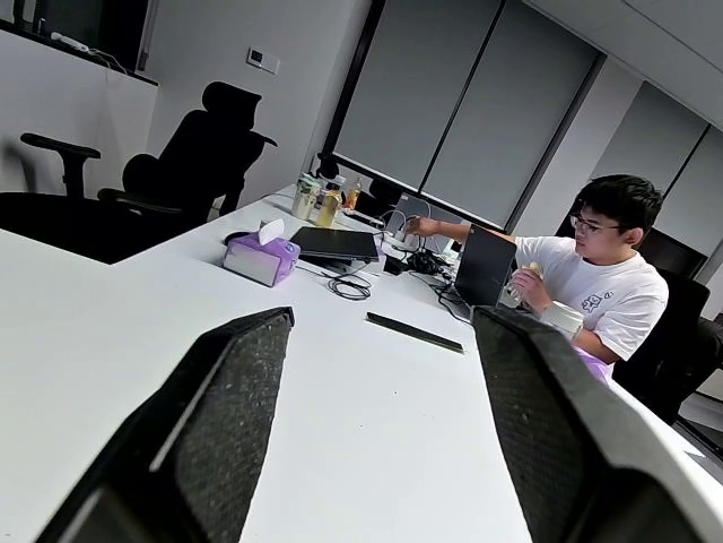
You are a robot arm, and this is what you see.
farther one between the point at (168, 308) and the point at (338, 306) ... the point at (338, 306)
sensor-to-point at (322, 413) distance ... 0.367 meters
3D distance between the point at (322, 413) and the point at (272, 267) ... 0.304 meters
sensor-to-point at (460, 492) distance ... 0.346 meters
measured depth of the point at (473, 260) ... 1.060 meters
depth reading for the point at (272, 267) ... 0.588 meters
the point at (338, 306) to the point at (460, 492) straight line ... 0.382 meters
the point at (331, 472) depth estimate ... 0.305 meters
